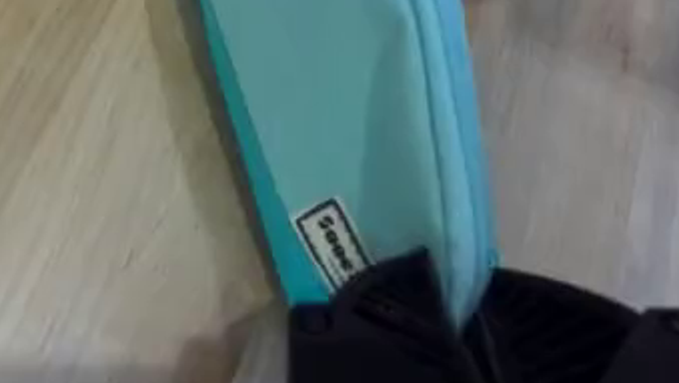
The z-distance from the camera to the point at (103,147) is 0.251 m.
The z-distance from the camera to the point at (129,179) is 0.251 m.
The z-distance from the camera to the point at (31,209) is 0.234 m.
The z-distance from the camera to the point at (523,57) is 0.340 m.
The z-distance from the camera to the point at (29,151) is 0.241 m.
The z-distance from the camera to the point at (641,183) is 0.339 m.
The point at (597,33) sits 0.364 m from the camera.
